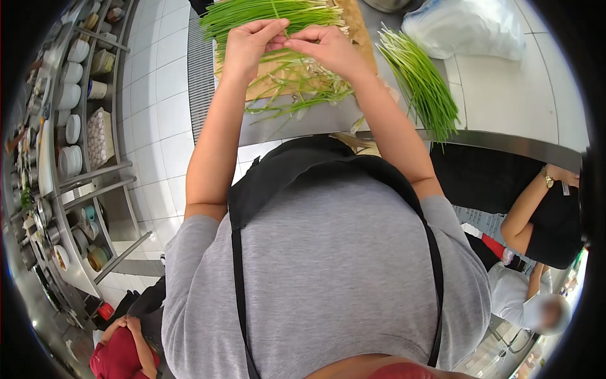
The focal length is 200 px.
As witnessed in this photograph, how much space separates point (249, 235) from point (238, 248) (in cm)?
1.6

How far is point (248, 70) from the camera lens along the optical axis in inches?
8.01

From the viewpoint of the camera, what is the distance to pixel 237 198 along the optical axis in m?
0.22

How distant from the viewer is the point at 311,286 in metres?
0.14

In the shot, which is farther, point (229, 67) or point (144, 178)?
point (144, 178)

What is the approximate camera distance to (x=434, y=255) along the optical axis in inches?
5.60

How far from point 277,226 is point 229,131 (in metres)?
0.15

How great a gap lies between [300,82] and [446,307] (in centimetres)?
42.2

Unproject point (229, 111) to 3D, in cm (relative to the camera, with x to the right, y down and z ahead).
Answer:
(-9.1, -10.9, 22.7)

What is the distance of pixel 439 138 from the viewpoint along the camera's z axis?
39.6cm

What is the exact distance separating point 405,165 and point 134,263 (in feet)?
8.16

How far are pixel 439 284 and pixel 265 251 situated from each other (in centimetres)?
15.8

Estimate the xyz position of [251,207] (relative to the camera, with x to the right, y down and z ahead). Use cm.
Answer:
(-4.8, 1.2, 19.4)

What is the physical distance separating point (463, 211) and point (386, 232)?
1.52 metres

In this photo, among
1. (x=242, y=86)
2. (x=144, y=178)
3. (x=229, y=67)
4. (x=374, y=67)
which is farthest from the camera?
(x=144, y=178)

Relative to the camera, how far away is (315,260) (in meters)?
0.16

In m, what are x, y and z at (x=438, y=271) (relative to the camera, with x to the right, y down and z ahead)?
(0.124, 0.068, 0.130)

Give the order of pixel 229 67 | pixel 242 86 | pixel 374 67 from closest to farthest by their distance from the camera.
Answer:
1. pixel 229 67
2. pixel 242 86
3. pixel 374 67

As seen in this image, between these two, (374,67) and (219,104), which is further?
(374,67)

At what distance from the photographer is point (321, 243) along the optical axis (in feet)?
0.56

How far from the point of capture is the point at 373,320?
11.5 cm

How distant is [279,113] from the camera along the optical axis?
0.37 metres
